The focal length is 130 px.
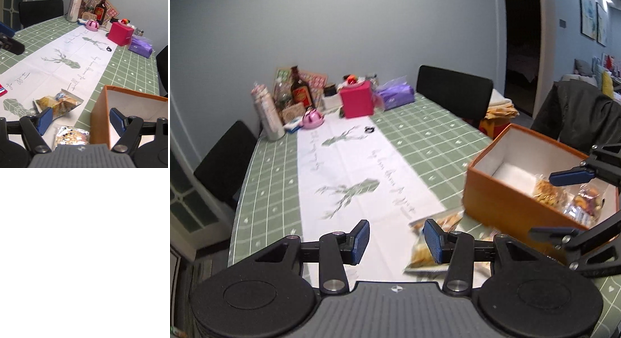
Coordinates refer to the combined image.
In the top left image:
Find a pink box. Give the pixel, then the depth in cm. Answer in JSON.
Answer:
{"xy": [120, 34], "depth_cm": 76.2}

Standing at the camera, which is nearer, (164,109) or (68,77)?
(164,109)

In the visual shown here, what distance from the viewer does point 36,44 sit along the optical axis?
578mm

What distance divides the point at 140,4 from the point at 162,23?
23.4 centimetres

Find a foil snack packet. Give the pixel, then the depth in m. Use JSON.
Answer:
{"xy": [72, 134], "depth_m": 0.299}

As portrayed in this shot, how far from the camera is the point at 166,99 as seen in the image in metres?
0.34

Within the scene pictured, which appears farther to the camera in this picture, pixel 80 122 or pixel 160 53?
pixel 160 53

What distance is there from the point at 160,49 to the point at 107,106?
0.99 meters

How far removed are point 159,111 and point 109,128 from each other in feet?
0.79

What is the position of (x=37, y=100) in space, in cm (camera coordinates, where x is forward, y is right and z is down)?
(35.0, -12.5, 4.5)

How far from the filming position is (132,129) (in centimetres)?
7.7

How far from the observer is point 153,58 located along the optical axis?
2.682 ft

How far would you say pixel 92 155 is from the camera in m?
0.05

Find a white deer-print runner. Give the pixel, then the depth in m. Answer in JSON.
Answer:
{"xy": [66, 57], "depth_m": 0.555}

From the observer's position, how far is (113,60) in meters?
0.64

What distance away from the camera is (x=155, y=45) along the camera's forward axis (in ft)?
3.18

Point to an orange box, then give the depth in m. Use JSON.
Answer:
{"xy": [99, 116], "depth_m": 0.287}

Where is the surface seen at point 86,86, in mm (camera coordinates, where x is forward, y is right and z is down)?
(459, 8, 9)

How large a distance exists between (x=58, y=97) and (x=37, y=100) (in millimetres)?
64

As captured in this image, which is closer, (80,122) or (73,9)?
(80,122)

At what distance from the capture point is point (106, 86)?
307 millimetres
